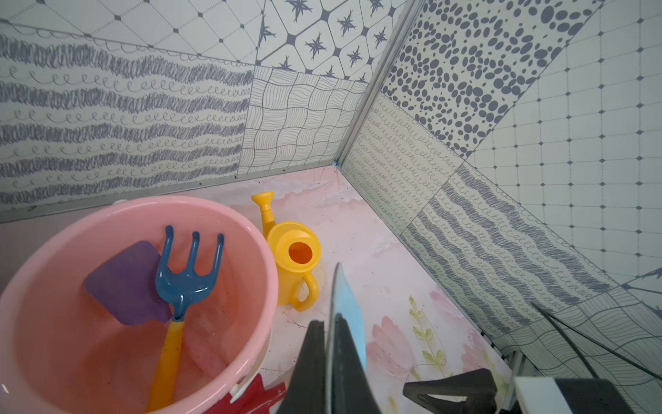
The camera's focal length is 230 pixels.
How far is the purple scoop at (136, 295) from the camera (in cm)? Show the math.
Actual span ≈ 8.8 cm
Endpoints: (112, 257), (153, 320)
Span in the image = √((153 − 112)² + (320 − 257)²) = 75 px
Depth = focal length × actual span / span in the image = 230 × 8.8 / 75 = 27.0 cm
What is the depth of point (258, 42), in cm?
44.0
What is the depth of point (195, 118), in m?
0.47
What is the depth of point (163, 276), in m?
0.29
